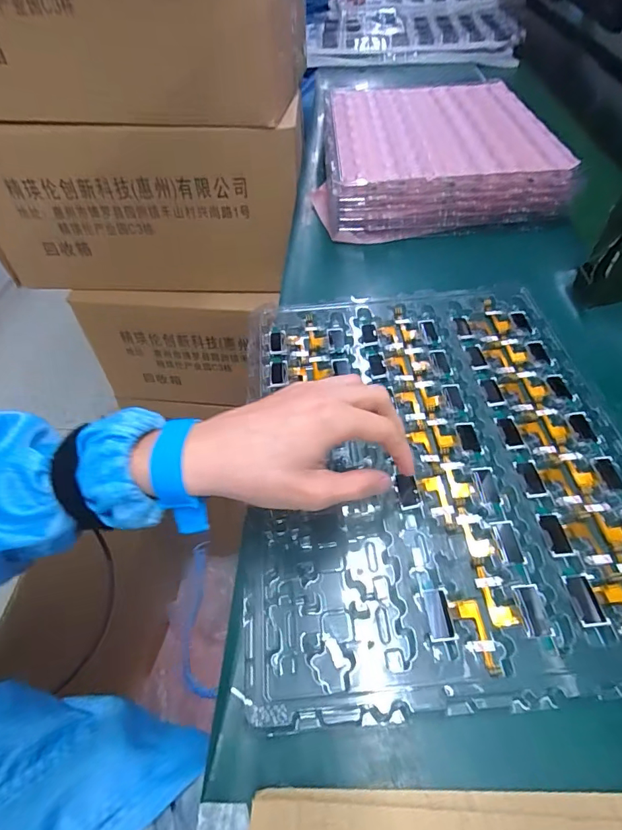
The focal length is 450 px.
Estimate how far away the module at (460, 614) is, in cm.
28.3
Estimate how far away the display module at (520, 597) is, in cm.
29.2
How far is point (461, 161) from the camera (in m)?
0.62
